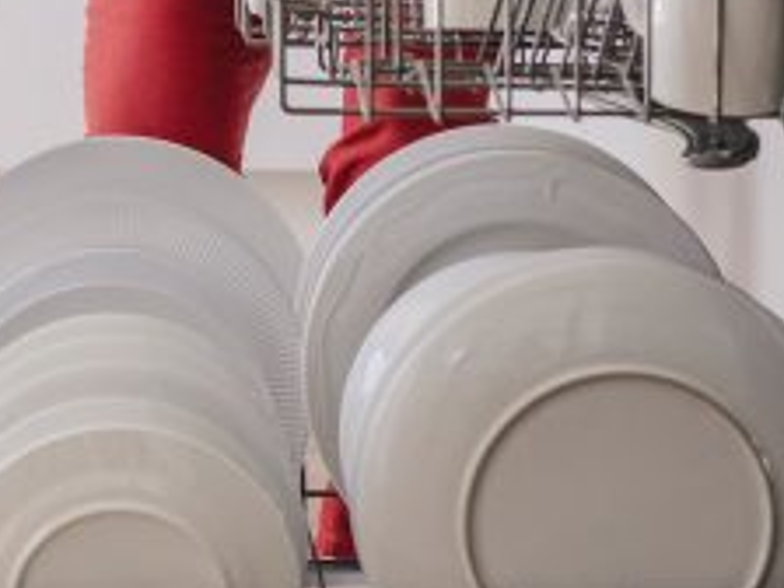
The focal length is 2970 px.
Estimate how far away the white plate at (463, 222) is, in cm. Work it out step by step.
Edge pixels: (311, 438), (696, 232)
Actual size: about 24.3 cm
Size in the image = sqrt((696 - 311)^2 + (438 - 232)^2) = 437 px
Depth = focal length * actual size / size in the image = 2970 * 24.3 / 437 = 165.2 cm
